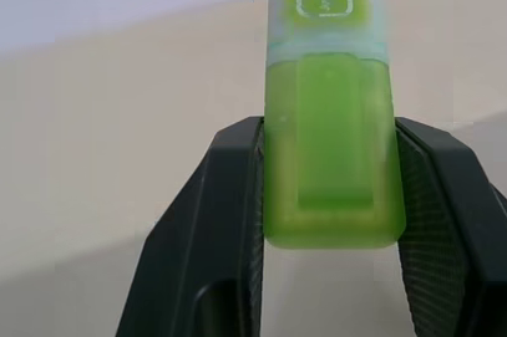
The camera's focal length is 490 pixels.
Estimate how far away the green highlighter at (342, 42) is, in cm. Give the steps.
Physical size ≈ 2.4 cm
Edge pixels: (267, 43), (386, 42)
Size in pixels = √((386 - 267)² + (43 - 42)²) = 119 px
Depth = focal length × physical size / size in pixels = 490 × 2.4 / 119 = 9.9 cm
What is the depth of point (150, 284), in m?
0.062
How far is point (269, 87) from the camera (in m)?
0.099
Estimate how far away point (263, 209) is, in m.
0.085
